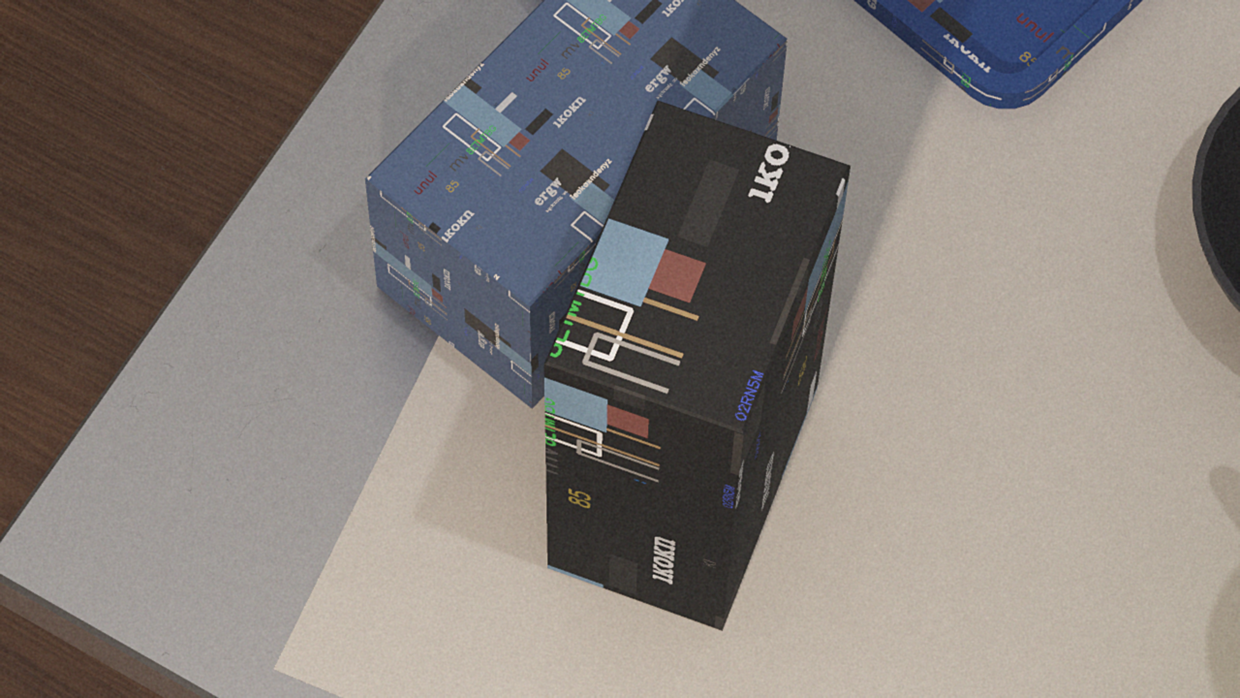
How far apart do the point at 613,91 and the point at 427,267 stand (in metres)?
0.08

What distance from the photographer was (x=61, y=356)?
6.910ft

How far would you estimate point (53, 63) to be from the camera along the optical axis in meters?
2.19

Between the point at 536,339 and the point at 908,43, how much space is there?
19.5 centimetres

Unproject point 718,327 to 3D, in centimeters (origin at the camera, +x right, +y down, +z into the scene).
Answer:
(2.8, -0.6, 101.7)

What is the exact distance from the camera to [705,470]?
1.04 meters

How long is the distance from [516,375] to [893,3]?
7.68 inches

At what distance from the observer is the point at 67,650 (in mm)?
2027

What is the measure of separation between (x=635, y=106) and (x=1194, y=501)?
0.741ft

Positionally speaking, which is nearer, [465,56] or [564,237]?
[564,237]

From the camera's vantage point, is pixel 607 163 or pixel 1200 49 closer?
pixel 607 163

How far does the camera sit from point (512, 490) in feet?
3.83

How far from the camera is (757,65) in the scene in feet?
3.76

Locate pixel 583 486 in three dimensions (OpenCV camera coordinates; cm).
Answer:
(-1.1, 4.2, 108.1)

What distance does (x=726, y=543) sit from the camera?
3.541ft

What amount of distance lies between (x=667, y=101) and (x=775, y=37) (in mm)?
42

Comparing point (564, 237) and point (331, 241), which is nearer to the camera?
point (564, 237)

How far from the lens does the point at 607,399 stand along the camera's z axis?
40.06 inches

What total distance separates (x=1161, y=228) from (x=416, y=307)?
0.26 metres

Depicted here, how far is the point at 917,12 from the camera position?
1.23 meters

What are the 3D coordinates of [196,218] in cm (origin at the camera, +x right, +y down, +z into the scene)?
(-25.6, -7.9, 214.6)
